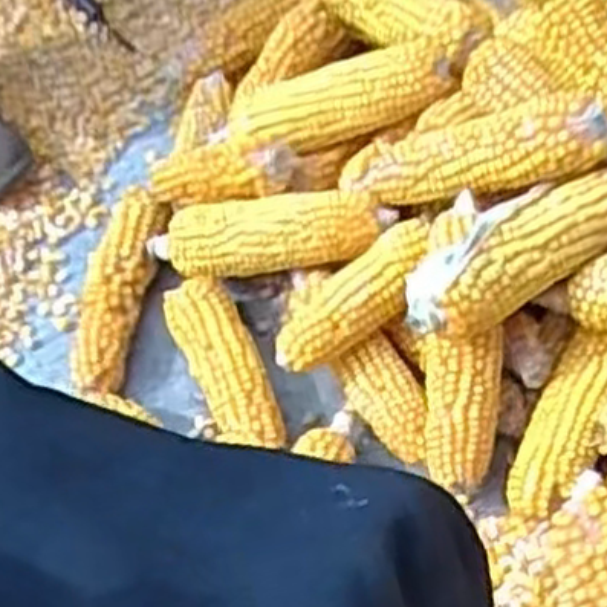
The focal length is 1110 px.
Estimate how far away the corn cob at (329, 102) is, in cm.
79.3
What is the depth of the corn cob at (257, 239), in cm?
79.3
